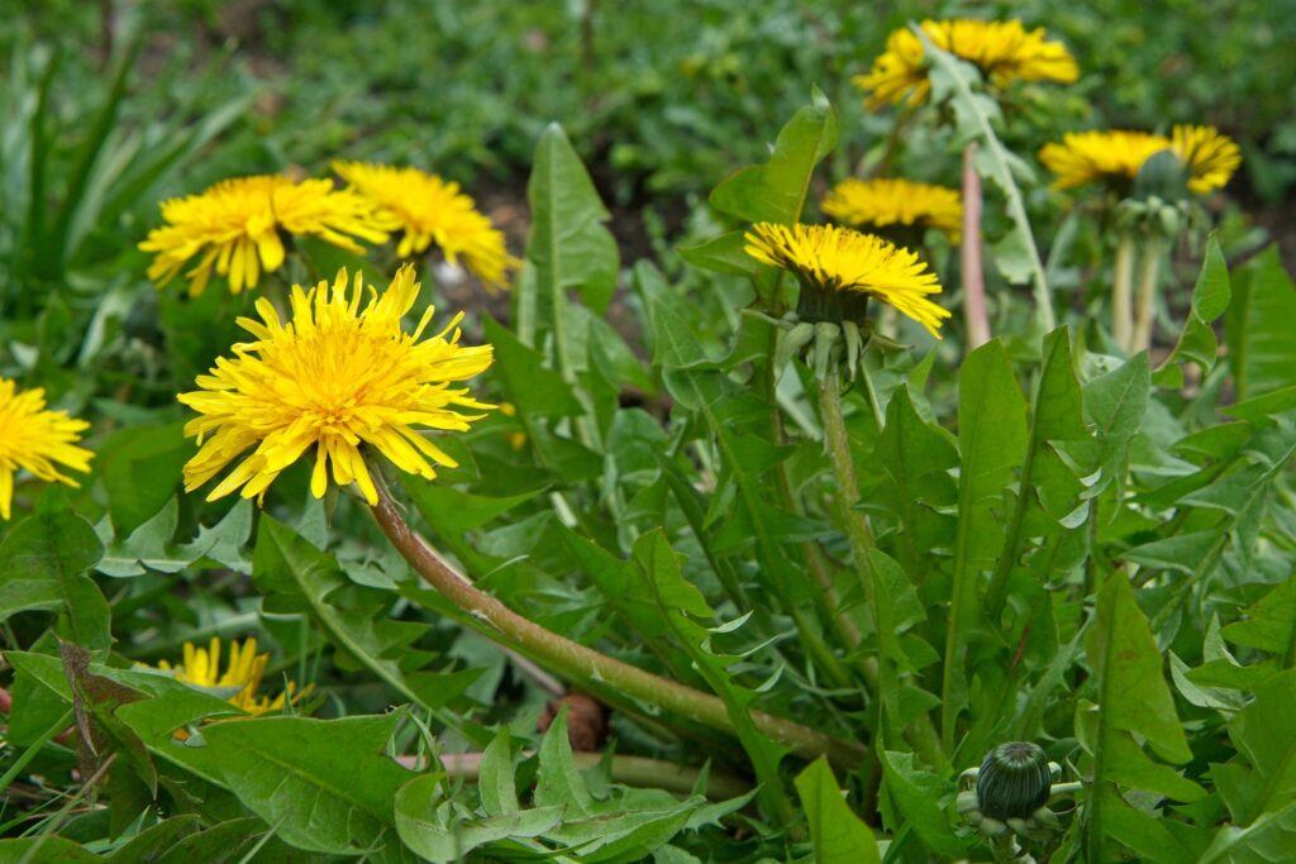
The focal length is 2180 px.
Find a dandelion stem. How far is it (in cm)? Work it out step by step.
Location: (589, 659)
Edge pixels: (371, 507), (853, 764)
Apparent size = √((853 - 371)² + (764 - 507)²) = 546 px
Actual size ≈ 8.6 cm
Distance = focal length · actual size / apparent size = 2180 · 8.6 / 546 = 34.3 cm
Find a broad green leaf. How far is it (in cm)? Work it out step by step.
Location: (980, 502)
Edge pixels: (949, 752), (995, 339)
Apparent size = √((995 - 949)² + (752 - 339)²) = 416 px
Actual size ≈ 6.5 cm
Distance = focal length · actual size / apparent size = 2180 · 6.5 / 416 = 34.1 cm
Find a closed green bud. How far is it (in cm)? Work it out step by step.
Location: (1014, 779)
Edge pixels: (990, 816), (1037, 745)
Apparent size = √((1037 - 990)² + (816 - 745)²) = 85 px
Actual size ≈ 1.2 cm
Distance = focal length · actual size / apparent size = 2180 · 1.2 / 85 = 30.8 cm
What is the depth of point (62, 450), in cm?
37.5
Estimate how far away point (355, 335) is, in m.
0.318
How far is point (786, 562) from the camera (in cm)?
36.1
